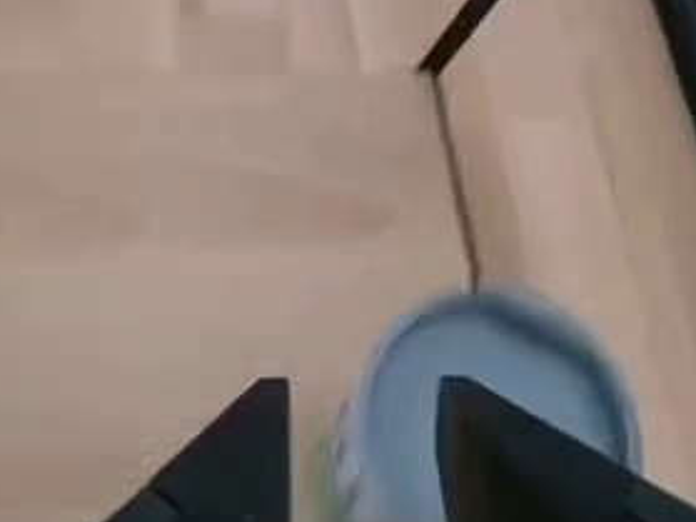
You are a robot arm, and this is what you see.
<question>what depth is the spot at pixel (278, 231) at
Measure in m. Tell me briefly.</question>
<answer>The z-distance from the camera to the spot at pixel (278, 231) is 0.285 m.</answer>
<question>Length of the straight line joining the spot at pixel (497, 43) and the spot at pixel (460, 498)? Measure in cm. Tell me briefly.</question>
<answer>The spot at pixel (497, 43) and the spot at pixel (460, 498) are 33.4 cm apart.</answer>
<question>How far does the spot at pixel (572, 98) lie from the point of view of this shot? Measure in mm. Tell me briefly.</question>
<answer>The spot at pixel (572, 98) appears at a camera distance of 390 mm.</answer>
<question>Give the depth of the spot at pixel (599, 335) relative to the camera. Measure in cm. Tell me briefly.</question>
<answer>Relative to the camera, the spot at pixel (599, 335) sits at a depth of 34.0 cm.</answer>
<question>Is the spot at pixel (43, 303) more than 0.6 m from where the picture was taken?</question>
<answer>No</answer>
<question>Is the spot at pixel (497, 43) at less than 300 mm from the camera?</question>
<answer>No</answer>
